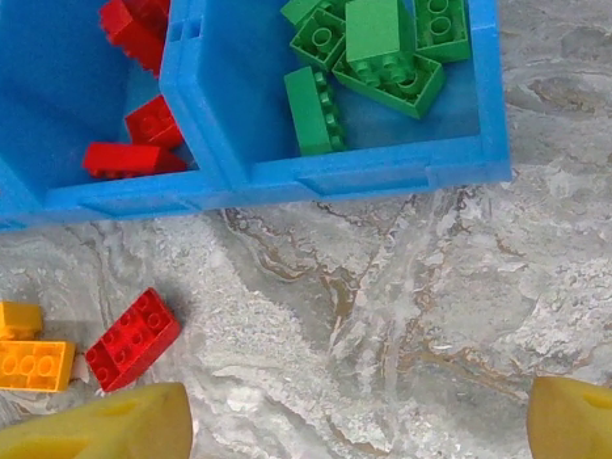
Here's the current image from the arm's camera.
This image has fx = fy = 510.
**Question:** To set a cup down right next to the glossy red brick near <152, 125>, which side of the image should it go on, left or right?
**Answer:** left

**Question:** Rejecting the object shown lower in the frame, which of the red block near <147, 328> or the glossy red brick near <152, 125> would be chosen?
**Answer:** the glossy red brick

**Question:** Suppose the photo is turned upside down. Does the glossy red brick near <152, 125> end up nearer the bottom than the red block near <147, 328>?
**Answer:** yes

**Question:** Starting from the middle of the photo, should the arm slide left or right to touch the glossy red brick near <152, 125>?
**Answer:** left

